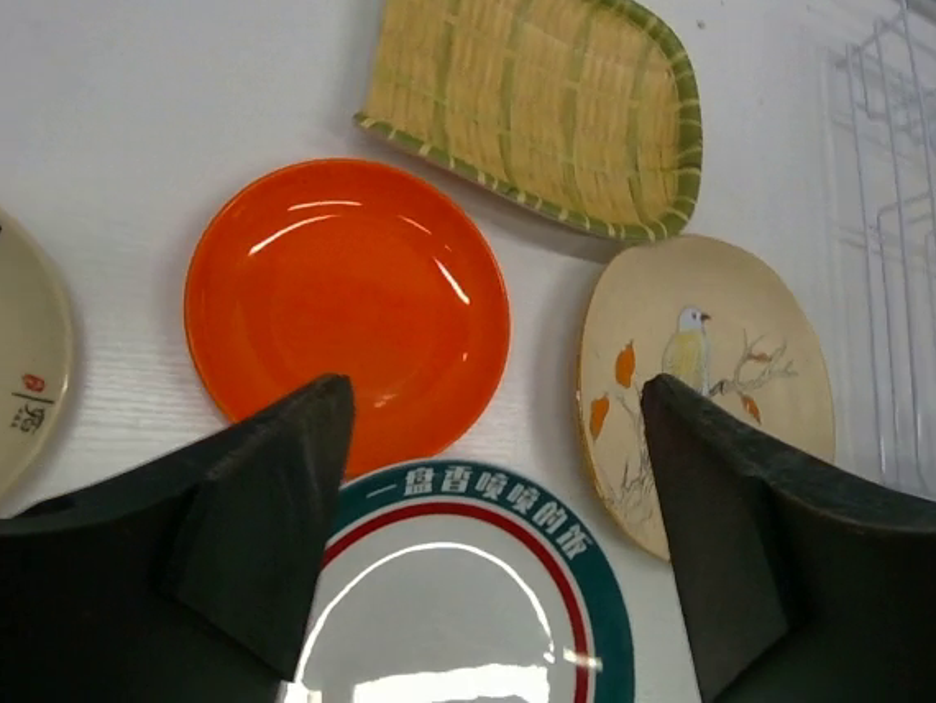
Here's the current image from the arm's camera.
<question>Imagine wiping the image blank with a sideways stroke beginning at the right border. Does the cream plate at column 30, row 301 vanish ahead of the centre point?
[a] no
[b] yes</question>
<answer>a</answer>
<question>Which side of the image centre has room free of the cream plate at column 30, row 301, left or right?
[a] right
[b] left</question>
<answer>a</answer>
